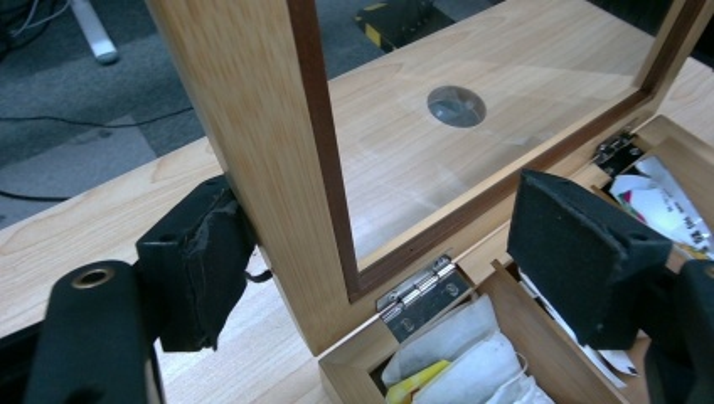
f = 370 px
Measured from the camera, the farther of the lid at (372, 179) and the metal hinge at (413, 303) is the lid.
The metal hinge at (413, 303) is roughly 1.9 centimetres across.
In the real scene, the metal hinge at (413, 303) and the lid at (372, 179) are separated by 13.3 centimetres, point to point.
